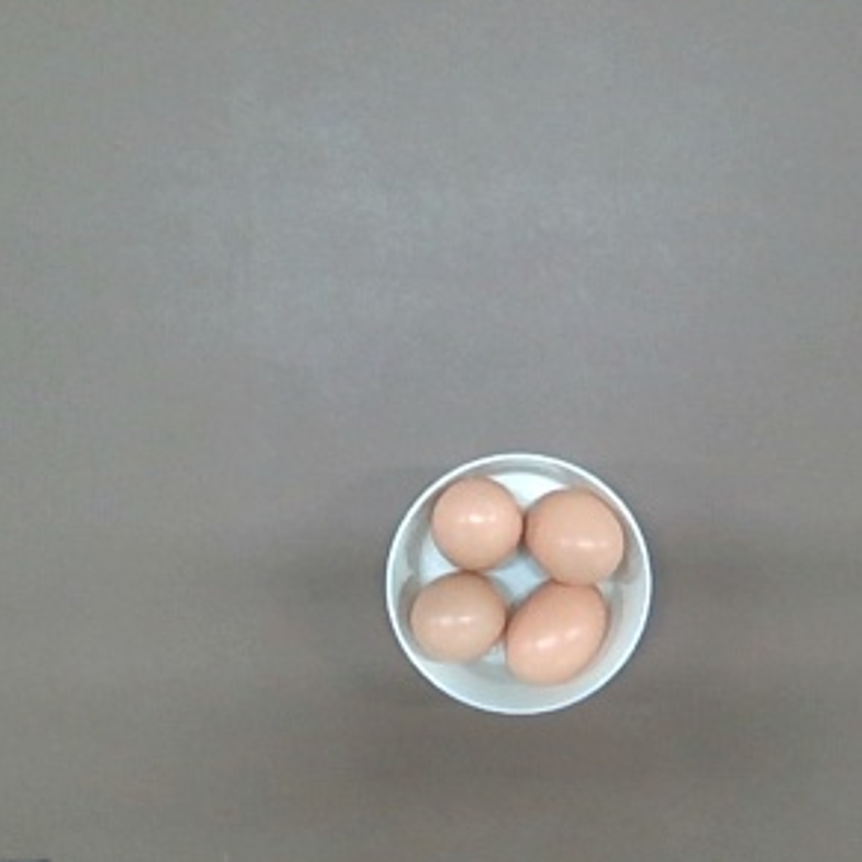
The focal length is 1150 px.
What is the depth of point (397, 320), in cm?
55.2
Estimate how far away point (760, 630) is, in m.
0.566
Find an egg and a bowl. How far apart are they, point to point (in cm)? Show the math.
Egg: pixel (559, 630), depth ~ 52.1 cm
Bowl: pixel (479, 683), depth ~ 53.4 cm
Difference across the image ~ 4.5 cm
Depth difference = 53.4 - 52.1 = 1.3 cm
Distance = sqrt(difference across the image**2 + depth difference**2) = sqrt(4.5**2 + 1.3**2) = 4.7 cm
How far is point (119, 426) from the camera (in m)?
0.559
